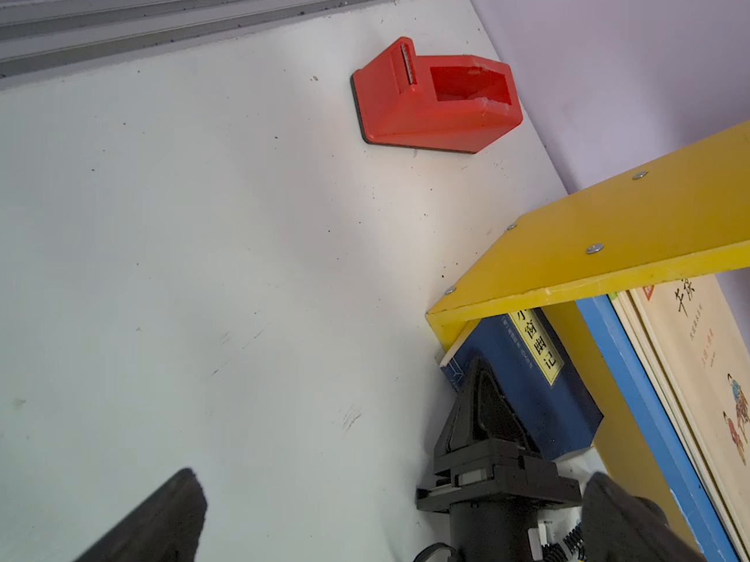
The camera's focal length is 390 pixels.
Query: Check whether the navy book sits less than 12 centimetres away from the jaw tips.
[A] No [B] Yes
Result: A
